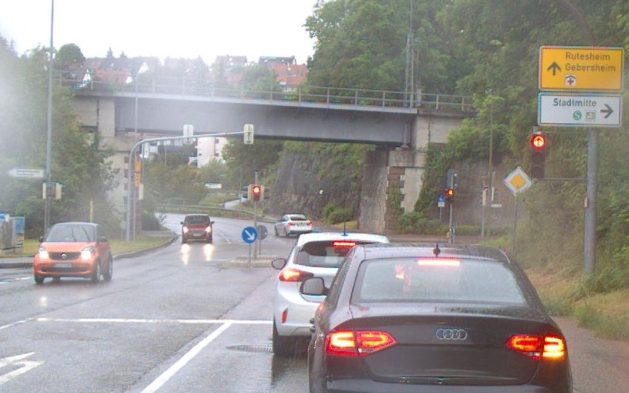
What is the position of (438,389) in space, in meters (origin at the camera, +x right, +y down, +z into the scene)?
(0.76, 1.13, 7.37)

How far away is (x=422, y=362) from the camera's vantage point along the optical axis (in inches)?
291

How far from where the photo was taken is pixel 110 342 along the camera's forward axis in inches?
629

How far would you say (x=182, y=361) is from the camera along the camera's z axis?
537 inches

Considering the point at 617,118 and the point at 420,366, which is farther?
the point at 617,118

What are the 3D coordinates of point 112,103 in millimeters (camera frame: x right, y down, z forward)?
(-12986, -5690, 78785)

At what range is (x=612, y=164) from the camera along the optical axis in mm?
25589

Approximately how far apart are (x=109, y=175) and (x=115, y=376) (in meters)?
58.7

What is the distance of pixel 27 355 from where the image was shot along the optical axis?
14256 millimetres

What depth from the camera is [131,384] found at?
11713 millimetres

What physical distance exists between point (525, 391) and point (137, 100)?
7410cm

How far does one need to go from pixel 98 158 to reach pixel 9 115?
540cm

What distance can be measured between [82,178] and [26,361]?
2110 inches

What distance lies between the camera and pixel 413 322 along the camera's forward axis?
743cm

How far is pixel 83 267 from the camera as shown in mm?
32687

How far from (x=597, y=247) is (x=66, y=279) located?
1469 cm

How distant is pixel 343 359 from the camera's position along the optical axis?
7.47 metres

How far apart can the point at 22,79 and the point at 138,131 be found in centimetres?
722

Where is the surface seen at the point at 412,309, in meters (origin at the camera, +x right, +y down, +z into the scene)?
(0.61, 0.67, 7.45)
